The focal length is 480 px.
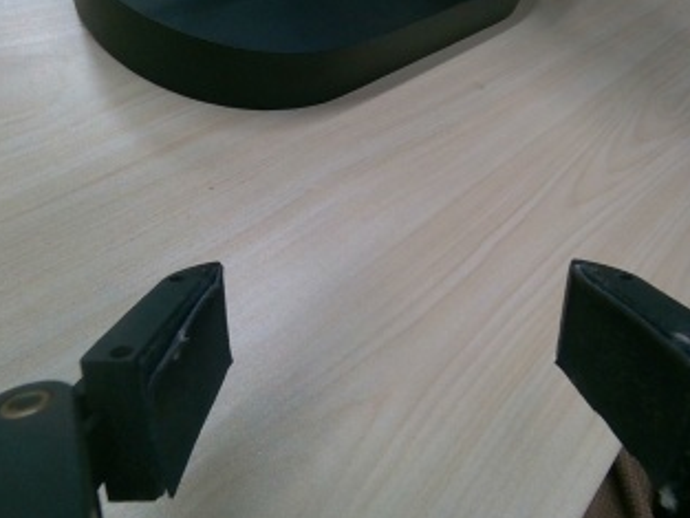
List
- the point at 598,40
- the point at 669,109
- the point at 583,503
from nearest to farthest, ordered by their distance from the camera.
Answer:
the point at 583,503 < the point at 669,109 < the point at 598,40

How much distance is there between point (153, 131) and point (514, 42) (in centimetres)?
22.2

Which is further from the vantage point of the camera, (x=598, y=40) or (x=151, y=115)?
(x=598, y=40)

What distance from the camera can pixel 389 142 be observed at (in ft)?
0.712

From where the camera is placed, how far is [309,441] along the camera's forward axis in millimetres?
142

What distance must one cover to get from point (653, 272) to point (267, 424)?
18.5 centimetres

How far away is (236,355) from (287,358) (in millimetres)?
16

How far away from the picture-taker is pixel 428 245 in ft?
0.629

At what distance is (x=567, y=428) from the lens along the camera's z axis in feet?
0.544

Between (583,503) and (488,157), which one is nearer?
(583,503)

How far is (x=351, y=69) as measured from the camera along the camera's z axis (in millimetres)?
212

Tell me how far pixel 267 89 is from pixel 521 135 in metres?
0.131

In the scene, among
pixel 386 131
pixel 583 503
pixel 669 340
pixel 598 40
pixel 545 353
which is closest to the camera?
pixel 669 340

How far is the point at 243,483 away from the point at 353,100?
6.65 inches

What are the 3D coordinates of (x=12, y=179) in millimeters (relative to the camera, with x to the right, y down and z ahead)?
(-112, -27, 161)

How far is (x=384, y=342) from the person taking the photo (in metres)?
0.165

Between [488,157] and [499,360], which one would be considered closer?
[499,360]

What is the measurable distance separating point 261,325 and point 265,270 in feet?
0.069

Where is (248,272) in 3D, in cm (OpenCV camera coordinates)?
(-3.4, 0.5, 16.6)

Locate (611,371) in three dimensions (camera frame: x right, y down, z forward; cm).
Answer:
(4.6, 1.9, 8.2)

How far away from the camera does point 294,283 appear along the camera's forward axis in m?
0.168

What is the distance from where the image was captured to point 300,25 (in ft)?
0.692

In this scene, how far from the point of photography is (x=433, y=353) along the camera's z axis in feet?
0.550
